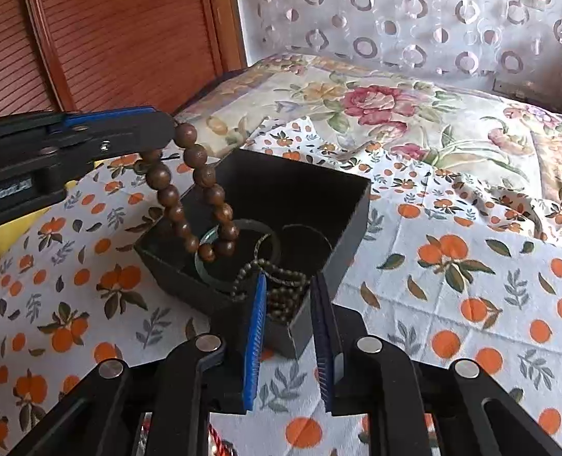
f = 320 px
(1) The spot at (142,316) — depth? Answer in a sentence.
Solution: From the viewpoint of this photo, the spot at (142,316) is 9.1 inches away.
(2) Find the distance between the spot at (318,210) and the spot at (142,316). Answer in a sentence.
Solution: Taking depth into account, the spot at (318,210) and the spot at (142,316) are 6.6 inches apart.
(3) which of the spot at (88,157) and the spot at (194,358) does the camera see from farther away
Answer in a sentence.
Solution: Of the spot at (88,157) and the spot at (194,358), the one farther from the camera is the spot at (88,157).
